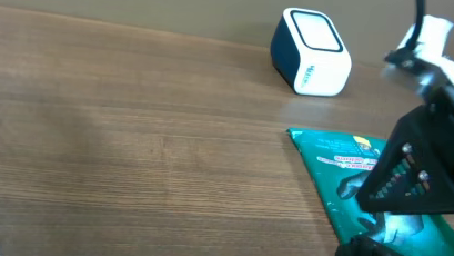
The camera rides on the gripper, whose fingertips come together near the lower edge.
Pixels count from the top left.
sideways move to the green glove package	Right by 19.2 centimetres.
tool tip to the green glove package along axis	29.0 centimetres.
